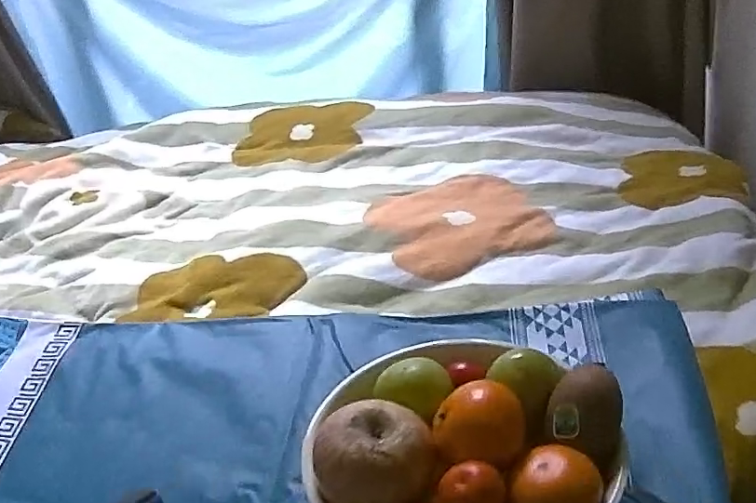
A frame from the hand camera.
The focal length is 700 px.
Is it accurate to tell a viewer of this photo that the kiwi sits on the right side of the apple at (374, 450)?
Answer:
Yes.
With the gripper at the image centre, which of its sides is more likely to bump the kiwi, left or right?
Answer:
Right.
